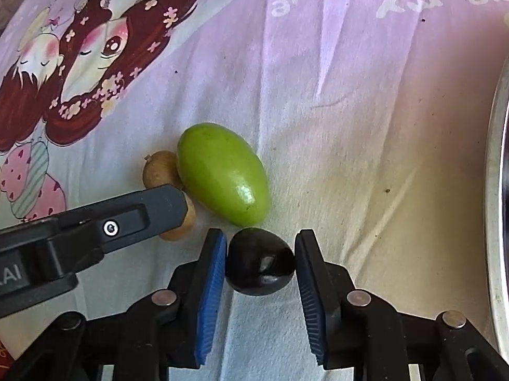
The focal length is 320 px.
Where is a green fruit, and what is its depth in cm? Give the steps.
Position in the image: (220, 171)
Endpoints: (178, 140), (269, 204)
Size in pixels = √((269 − 178)² + (204 − 140)²) = 111 px
Real size ≈ 5.2 cm
Depth = focal length × real size ÷ size in pixels = 320 × 5.2 ÷ 111 = 15.0 cm
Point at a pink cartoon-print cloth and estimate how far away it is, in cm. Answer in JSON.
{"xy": [359, 84], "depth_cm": 15.4}
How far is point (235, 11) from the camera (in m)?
0.200
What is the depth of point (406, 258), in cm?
12.0
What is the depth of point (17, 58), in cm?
30.1
